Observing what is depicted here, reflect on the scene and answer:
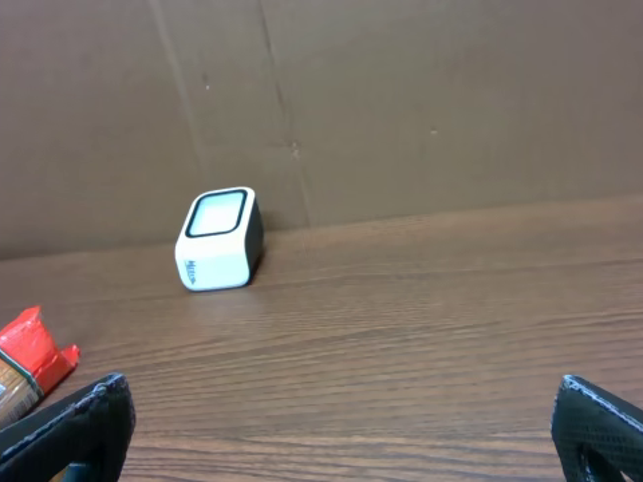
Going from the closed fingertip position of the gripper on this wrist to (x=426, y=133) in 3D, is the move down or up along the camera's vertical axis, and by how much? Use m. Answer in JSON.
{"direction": "up", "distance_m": 0.176}

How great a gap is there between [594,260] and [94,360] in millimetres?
523

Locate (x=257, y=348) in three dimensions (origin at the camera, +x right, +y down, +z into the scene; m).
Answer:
(-0.060, 0.103, 0.417)

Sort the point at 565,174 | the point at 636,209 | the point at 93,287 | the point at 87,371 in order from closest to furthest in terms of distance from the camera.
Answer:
the point at 87,371 < the point at 636,209 < the point at 565,174 < the point at 93,287

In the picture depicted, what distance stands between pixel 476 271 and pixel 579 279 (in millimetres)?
98

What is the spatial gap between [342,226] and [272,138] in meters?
0.159

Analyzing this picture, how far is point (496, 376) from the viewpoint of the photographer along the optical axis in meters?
0.324

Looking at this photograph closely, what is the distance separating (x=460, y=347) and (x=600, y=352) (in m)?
0.105

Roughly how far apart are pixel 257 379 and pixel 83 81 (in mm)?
513

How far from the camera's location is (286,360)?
392 mm

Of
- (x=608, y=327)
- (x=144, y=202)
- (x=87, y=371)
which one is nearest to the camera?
(x=608, y=327)

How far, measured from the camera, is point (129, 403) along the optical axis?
0.098 m

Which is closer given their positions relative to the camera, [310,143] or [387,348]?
[387,348]

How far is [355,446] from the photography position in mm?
297

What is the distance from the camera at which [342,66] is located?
0.549 meters

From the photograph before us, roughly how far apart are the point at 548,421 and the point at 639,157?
41.3cm

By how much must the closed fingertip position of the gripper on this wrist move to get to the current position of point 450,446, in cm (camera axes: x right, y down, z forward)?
(8.1, 10.0, 18.5)

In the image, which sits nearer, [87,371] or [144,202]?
[87,371]

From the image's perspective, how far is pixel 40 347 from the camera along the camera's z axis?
418 millimetres

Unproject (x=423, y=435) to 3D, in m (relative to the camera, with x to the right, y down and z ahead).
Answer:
(0.070, 0.133, 0.293)

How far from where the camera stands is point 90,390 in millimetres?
84

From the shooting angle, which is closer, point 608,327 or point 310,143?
point 608,327

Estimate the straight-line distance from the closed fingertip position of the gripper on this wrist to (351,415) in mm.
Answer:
247

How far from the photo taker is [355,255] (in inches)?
21.45

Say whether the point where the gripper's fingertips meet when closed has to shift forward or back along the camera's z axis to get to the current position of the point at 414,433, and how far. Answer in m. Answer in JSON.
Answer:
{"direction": "forward", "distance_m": 0.201}

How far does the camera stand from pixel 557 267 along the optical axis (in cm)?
43.3

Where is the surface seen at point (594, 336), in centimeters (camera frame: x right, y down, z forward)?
(21.9, 7.7, 33.7)
